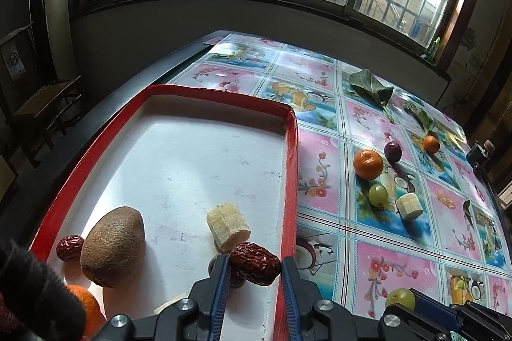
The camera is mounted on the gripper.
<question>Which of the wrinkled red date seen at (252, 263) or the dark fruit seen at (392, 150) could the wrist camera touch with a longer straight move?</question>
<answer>the dark fruit</answer>
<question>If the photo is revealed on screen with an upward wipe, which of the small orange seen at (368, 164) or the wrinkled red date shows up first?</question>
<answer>the wrinkled red date</answer>
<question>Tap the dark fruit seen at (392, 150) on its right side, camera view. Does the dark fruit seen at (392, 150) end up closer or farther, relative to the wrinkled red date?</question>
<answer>closer</answer>
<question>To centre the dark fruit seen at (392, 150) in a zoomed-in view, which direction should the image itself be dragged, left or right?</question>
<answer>left</answer>
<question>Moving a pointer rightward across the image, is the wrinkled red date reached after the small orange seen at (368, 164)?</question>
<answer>no</answer>
